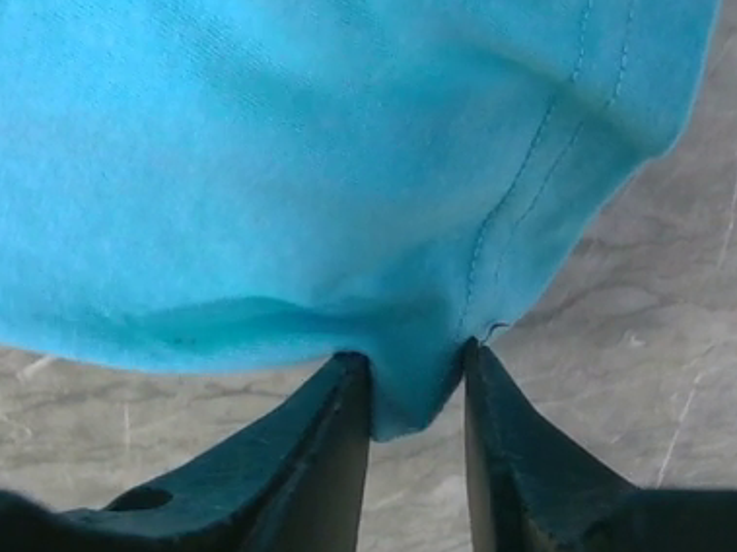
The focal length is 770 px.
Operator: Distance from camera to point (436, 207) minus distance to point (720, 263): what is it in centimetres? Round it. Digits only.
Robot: -2
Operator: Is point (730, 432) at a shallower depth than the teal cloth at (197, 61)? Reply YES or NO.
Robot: NO
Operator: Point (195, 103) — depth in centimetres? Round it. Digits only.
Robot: 12
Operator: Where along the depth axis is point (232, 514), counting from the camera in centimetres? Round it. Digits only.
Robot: 7
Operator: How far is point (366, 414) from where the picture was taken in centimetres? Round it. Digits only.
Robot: 14
